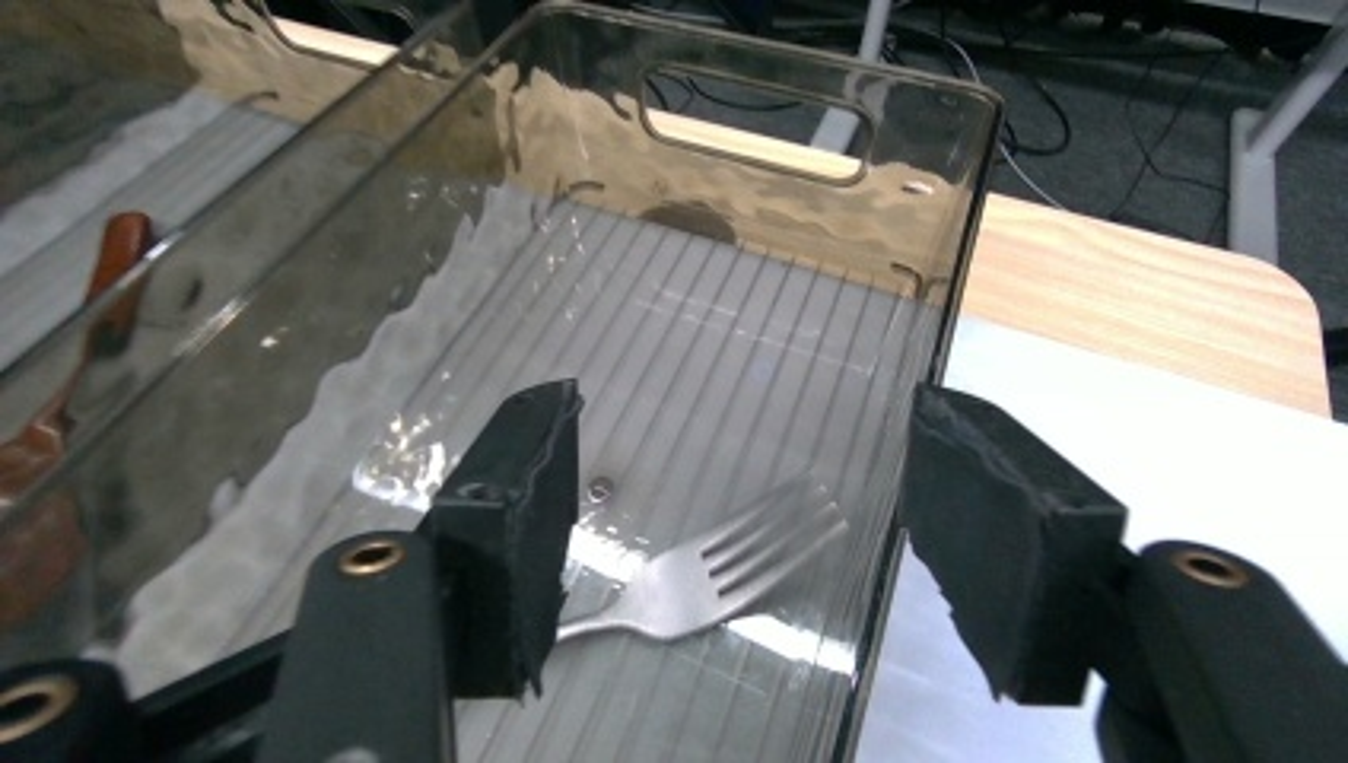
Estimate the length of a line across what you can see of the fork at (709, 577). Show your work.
Actual size: about 7.1 cm
Edge pixels: (622, 628), (837, 505)
Size in pixels = sqrt((837 - 622)^2 + (628 - 505)^2) = 248 px
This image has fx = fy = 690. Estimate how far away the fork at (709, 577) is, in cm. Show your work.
Depth = focal length * actual size / size in pixels = 690 * 7.1 / 248 = 19.8 cm
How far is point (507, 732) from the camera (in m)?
0.172
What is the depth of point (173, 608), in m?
0.170
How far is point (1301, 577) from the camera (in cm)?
18.8
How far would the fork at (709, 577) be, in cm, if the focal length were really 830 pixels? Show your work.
Depth = focal length * actual size / size in pixels = 830 * 7.1 / 248 = 23.8 cm
